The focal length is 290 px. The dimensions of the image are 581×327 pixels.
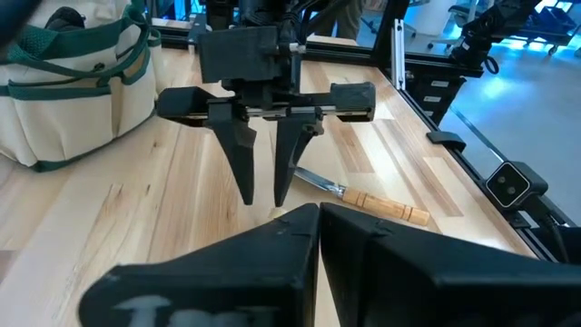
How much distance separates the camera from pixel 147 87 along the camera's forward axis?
1.114 ft

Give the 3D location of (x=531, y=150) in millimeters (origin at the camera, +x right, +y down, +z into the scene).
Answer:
(1813, -124, 2206)

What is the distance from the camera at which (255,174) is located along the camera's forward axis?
35.0cm

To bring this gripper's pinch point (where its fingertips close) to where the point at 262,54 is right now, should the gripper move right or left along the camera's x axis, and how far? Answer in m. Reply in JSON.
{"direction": "left", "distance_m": 0.028}

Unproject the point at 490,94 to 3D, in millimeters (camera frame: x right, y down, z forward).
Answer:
(1997, -732, 2935)

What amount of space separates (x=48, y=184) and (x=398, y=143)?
439 mm

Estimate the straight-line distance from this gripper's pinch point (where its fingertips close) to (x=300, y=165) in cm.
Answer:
26.4

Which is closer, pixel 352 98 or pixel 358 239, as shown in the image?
pixel 358 239

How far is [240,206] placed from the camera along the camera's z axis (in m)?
0.31

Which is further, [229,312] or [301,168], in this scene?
[301,168]

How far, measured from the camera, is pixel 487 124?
2.41 meters

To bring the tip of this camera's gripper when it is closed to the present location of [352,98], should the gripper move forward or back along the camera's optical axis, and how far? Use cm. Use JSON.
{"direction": "forward", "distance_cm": 10.8}

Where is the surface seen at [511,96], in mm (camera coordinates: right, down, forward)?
(2219, -708, 2948)

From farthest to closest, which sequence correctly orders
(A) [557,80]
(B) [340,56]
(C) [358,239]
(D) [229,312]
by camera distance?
(A) [557,80] → (B) [340,56] → (C) [358,239] → (D) [229,312]

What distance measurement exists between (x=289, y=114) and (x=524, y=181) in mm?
292

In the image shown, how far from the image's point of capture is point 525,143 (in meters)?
2.27

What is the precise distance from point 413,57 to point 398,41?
4.64 inches

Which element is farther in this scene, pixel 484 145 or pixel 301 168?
pixel 484 145

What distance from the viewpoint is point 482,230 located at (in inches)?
13.13

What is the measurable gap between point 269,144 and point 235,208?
0.12 m

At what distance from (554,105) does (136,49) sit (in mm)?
3878

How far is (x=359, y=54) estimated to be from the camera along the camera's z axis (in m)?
0.68

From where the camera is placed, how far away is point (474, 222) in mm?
342

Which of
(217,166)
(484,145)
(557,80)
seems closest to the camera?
(217,166)

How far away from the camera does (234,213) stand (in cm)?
30.2

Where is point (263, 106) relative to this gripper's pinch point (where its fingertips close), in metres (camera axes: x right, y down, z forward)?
(-0.032, -0.066, 0.119)

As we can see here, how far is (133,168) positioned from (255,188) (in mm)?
138
